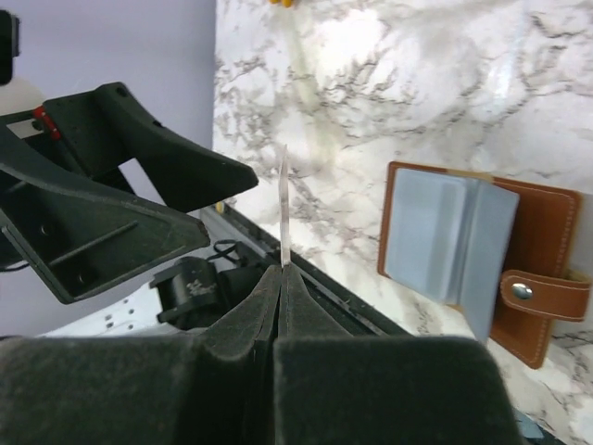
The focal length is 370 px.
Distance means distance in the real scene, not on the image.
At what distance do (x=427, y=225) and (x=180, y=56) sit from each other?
56.1 cm

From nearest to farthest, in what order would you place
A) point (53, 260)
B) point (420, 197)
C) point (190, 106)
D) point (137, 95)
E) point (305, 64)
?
point (53, 260)
point (420, 197)
point (305, 64)
point (137, 95)
point (190, 106)

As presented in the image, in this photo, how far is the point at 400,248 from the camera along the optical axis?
0.302 meters

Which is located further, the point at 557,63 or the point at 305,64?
the point at 305,64

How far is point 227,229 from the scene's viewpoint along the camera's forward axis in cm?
64.8

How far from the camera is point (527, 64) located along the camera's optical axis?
0.720 ft

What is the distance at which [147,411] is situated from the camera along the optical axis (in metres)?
0.029

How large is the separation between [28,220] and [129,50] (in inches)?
20.88

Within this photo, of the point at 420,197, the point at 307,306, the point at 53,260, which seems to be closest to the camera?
the point at 307,306

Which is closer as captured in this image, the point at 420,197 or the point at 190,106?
the point at 420,197

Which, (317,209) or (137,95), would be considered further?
(137,95)

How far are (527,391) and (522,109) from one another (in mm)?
184

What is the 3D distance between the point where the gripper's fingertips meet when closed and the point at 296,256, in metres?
0.318

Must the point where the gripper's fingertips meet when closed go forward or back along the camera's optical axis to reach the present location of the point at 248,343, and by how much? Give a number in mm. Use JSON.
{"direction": "back", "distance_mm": 78}

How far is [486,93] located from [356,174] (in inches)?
5.55

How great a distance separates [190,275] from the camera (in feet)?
1.486

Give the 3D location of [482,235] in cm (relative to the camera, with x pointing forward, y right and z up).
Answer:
(23.6, 11.9, -0.7)

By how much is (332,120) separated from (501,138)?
18.1 cm

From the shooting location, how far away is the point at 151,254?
7.14 inches

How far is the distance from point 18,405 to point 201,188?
224 mm

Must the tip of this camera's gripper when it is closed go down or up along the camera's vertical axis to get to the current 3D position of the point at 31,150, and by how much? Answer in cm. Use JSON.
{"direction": "up", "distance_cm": 5.5}

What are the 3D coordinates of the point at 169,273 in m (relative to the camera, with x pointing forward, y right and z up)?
(0.456, -0.163, -0.062)

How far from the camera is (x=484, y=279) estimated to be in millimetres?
223

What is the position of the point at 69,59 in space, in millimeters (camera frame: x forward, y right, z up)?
(558, -356, 256)

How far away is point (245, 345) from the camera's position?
0.230 feet

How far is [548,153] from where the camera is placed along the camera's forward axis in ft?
0.705

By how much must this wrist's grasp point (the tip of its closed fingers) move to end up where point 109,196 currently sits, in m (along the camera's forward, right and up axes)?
(0.022, -0.083, 0.033)
